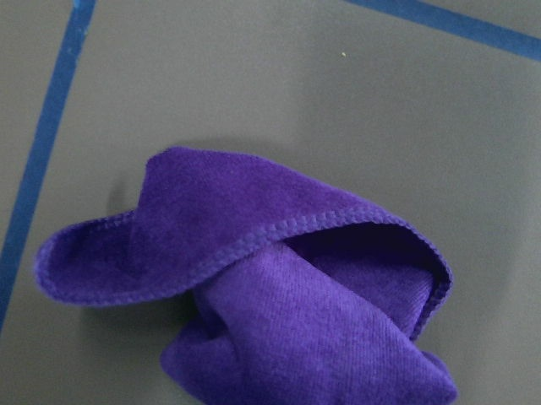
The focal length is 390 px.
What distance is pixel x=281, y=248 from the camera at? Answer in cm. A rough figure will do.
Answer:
14cm.
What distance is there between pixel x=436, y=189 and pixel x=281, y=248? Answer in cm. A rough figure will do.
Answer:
9cm.
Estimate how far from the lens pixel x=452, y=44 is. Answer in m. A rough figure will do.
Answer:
0.19m.
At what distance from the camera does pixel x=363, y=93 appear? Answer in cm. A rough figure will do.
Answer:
19cm.
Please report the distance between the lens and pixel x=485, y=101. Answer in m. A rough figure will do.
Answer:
0.19m.
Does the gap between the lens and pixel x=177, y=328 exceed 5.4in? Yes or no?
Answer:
Yes.
